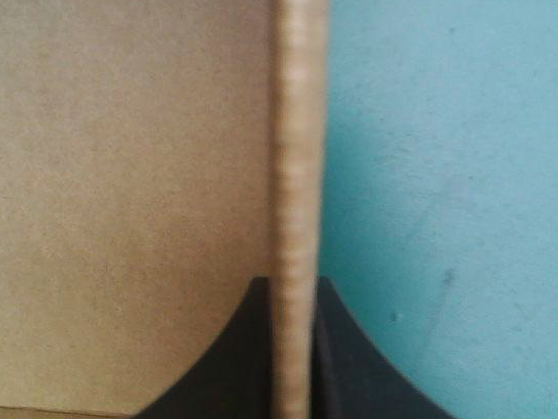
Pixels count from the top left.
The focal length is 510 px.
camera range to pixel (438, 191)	298 millimeters
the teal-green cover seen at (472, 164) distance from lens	295 millimeters
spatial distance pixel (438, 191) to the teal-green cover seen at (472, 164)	25 millimeters
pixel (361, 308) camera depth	306 millimeters
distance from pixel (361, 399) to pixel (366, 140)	246 millimeters
